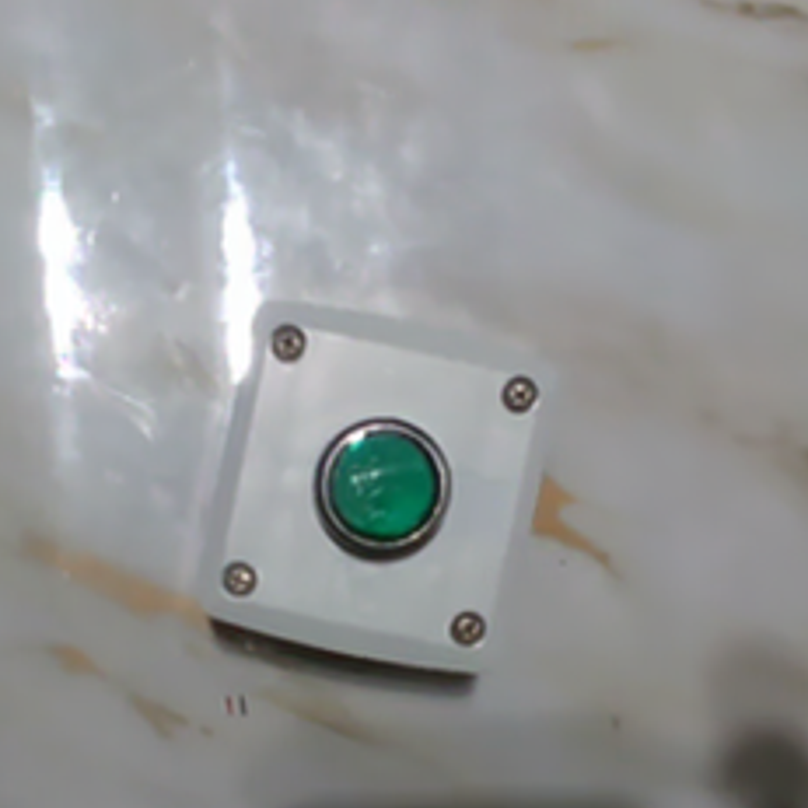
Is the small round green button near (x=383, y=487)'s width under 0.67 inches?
no

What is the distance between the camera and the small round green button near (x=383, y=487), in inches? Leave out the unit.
13.4

